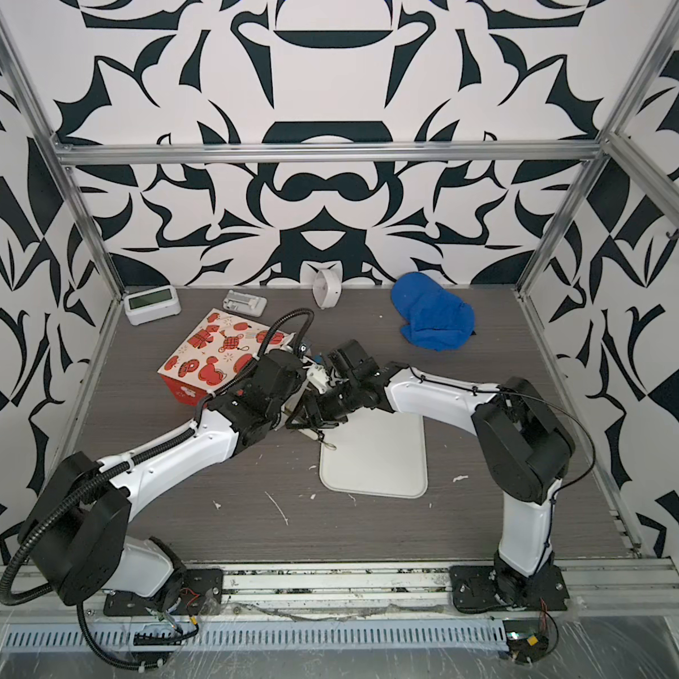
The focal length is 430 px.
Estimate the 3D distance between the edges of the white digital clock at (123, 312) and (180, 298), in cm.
14.9
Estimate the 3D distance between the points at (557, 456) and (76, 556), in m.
0.54
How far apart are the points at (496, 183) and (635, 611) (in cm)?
89.6
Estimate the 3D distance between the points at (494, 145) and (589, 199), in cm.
27.9
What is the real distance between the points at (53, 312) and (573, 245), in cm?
125.8
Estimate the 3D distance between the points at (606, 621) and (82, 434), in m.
1.06
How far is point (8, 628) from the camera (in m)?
0.72
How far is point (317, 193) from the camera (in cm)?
105.2
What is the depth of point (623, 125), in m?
0.89
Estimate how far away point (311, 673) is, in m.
0.68
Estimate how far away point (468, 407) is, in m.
0.55
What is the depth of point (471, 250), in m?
1.19
